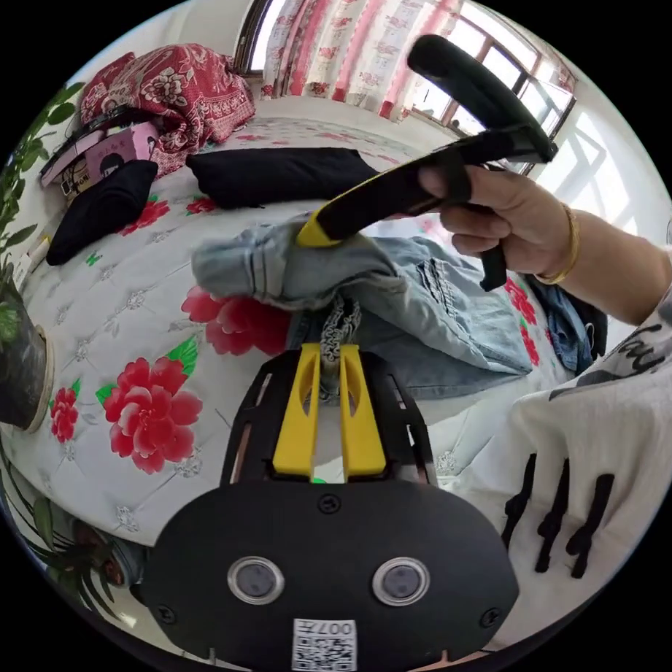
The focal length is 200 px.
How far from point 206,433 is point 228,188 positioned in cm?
38.1

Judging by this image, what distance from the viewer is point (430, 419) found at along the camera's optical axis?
0.734 ft

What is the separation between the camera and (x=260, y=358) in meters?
0.208

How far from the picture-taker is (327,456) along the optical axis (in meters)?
0.174

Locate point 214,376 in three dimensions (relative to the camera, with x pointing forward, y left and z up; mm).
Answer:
(184, 124, -41)

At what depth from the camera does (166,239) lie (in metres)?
0.247

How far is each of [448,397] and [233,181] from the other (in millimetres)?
494

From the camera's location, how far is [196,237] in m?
0.263

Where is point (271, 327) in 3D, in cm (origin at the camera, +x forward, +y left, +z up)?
(22.8, 7.4, 1.1)

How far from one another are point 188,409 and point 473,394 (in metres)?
0.370

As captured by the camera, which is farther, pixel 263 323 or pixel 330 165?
pixel 330 165

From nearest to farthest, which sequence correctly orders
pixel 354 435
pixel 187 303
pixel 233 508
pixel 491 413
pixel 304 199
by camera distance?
1. pixel 233 508
2. pixel 354 435
3. pixel 187 303
4. pixel 491 413
5. pixel 304 199

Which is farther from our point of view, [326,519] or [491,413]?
[491,413]

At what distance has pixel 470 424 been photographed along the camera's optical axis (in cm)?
23.7

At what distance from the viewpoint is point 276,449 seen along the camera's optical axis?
6.3cm

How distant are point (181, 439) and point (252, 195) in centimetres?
39.5

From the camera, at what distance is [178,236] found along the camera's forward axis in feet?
0.841
